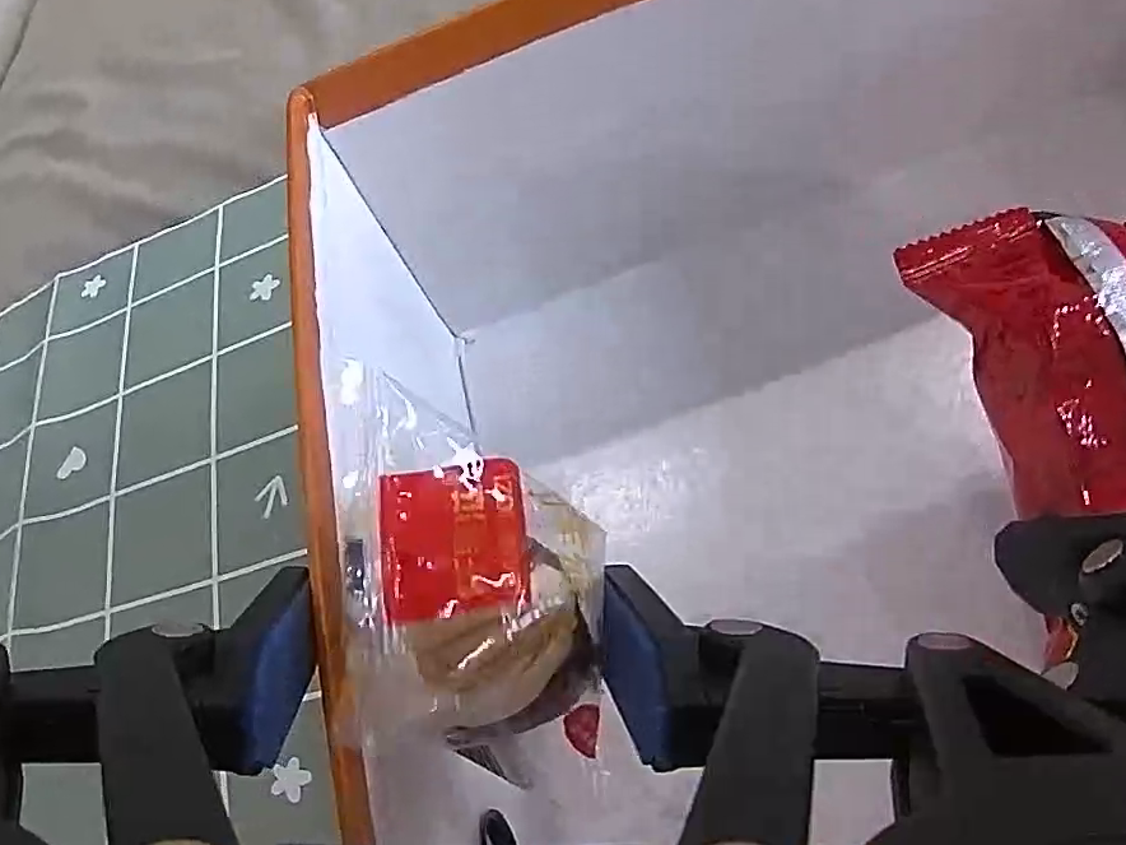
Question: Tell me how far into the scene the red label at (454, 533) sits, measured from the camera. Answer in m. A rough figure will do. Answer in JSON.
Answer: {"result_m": 0.13}

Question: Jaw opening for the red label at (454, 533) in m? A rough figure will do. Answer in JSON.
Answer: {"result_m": 0.02}

